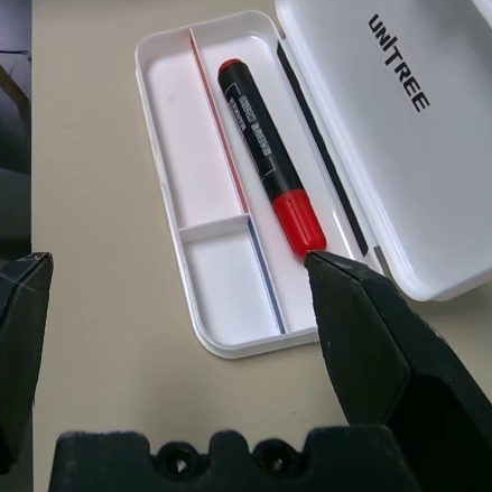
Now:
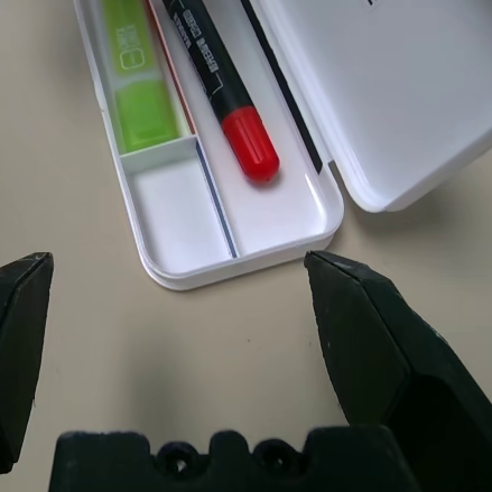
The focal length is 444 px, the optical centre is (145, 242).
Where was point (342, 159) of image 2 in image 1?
[387, 246]
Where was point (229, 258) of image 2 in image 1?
[278, 334]
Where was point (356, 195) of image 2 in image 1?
[402, 282]
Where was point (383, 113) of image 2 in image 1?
[430, 211]
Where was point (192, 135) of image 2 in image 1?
[245, 213]
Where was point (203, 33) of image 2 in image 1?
[258, 118]
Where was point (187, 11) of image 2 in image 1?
[243, 97]
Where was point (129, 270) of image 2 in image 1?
[182, 337]
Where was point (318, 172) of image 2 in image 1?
[364, 255]
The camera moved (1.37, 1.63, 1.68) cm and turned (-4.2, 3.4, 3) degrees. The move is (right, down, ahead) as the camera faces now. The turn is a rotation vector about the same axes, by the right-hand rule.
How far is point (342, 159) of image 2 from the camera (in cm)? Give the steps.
In image 1: (387, 246)
Lens distortion: small
Corrected for the turn = (387, 246) rotated by (4.2, -3.4, -3) degrees = (354, 202)
Parallax in y = 202 - 159 = 43 px
Pixels from centre = 202 - 242 = -40 px
Depth = (focal length × move down - pixels from centre × move ahead) / parallax = (444 × 1.63 - (-40) × 1.68) / 43 = (723.72 - (-67.2)) / 43 = 790.92 / 43 = 18.4 cm
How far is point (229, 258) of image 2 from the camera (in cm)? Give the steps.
In image 1: (278, 334)
Lens distortion: small
Corrected for the turn = (278, 334) rotated by (4.2, -3.4, -3) degrees = (252, 293)
Parallax in y = 293 - 258 = 35 px
Pixels from centre = 293 - 242 = 51 px
Depth = (focal length × move down - pixels from centre × move ahead) / parallax = (444 × 1.63 - 51 × 1.68) / 35 = (723.72 - 85.68) / 35 = 638.04 / 35 = 18.2 cm
